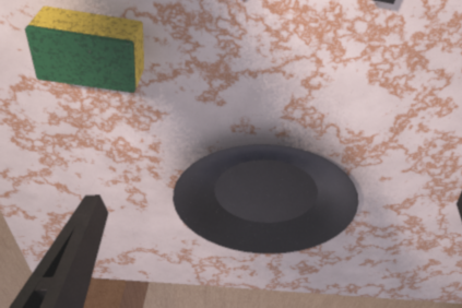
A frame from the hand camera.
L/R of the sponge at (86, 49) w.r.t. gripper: left
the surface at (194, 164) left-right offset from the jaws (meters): left 0.093
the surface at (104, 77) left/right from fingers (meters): left 0.155
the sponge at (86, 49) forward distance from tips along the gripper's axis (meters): 0.248
